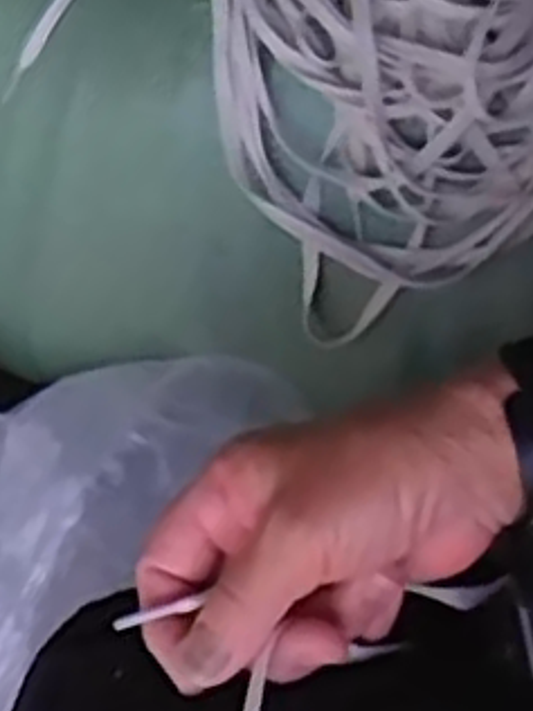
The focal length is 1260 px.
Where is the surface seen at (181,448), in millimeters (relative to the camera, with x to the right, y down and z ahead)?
(-32, 35, 479)

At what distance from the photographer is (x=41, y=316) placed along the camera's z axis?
2.195ft

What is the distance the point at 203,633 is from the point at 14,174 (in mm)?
317

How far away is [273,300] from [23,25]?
0.184m

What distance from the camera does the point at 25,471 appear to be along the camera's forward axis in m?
0.458

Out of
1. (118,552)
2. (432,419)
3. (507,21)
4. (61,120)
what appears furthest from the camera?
(61,120)

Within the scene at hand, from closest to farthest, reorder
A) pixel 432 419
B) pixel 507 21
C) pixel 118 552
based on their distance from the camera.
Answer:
pixel 432 419
pixel 118 552
pixel 507 21

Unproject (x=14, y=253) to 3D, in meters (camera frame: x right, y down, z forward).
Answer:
(-0.130, -0.053, 0.649)

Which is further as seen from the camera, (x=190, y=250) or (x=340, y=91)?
(x=190, y=250)

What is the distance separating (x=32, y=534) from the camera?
1.476ft

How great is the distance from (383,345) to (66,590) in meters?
0.211

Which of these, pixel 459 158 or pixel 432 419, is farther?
pixel 459 158

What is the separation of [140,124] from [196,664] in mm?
290

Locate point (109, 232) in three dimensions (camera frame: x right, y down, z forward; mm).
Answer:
(-78, -61, 620)

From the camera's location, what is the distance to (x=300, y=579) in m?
0.377

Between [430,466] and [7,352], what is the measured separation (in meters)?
0.395

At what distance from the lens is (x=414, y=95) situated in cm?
54.3

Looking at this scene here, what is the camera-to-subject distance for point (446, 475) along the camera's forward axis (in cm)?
37.2

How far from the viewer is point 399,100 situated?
548 mm

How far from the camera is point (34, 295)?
66.0cm

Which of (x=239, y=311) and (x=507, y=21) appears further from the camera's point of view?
(x=239, y=311)

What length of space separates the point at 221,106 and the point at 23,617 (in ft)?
0.833

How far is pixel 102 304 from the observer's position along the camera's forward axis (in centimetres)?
64.4
